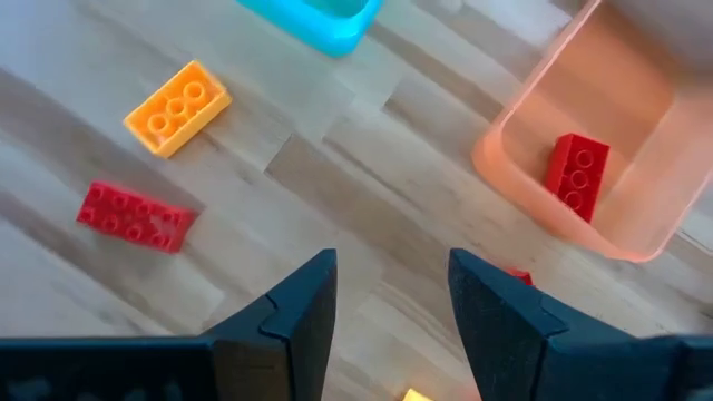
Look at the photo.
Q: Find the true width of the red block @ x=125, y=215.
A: About 3.0 centimetres
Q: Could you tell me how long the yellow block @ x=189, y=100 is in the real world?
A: About 6.6 centimetres
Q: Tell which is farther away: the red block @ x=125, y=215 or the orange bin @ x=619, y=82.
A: The orange bin
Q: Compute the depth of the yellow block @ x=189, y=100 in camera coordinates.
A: About 24.7 centimetres
